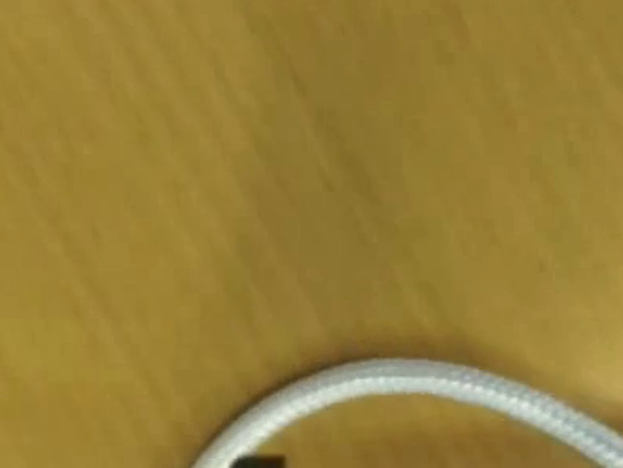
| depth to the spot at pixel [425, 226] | 8.6 in |
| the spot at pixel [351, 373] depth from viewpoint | 8.5 in |
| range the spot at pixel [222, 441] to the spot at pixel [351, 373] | 1.1 in |
